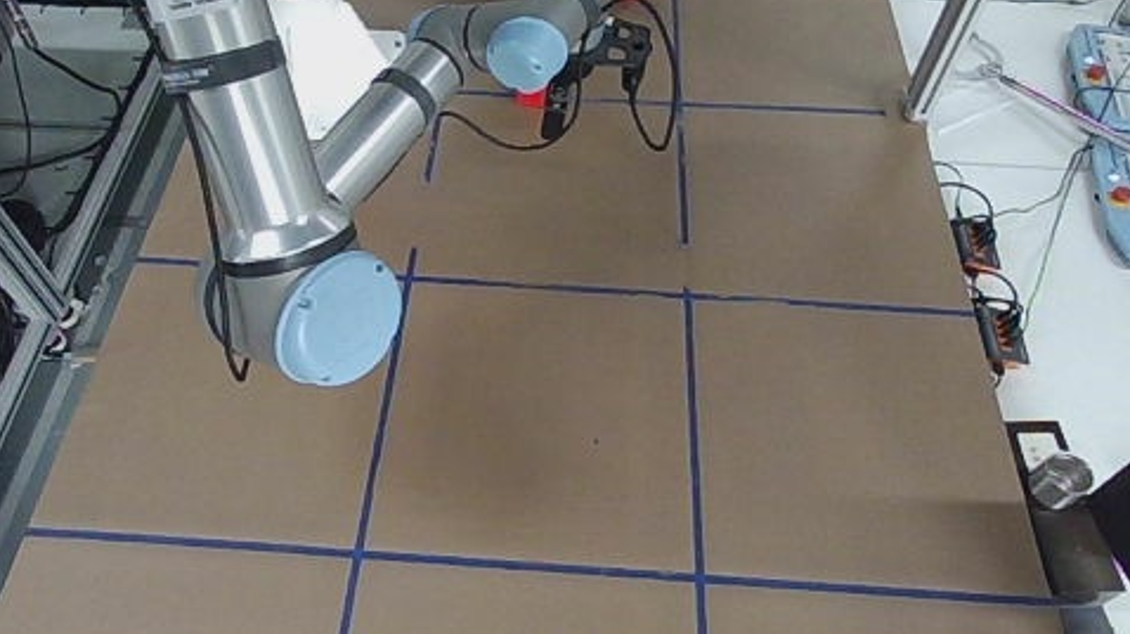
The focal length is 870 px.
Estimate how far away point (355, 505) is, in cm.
105.7
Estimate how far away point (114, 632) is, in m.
0.975
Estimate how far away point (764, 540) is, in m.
1.034
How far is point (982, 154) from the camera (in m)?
1.551
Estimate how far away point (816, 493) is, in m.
1.069
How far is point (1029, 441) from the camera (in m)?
1.144
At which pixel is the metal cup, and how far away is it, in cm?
(1057, 481), 108.8 cm
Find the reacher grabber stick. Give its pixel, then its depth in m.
(1046, 102), 1.610 m
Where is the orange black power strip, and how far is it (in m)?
(1001, 322), 1.293 m
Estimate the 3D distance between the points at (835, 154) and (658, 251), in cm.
36.1
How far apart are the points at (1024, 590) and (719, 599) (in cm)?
35.2
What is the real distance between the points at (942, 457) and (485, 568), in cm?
58.6
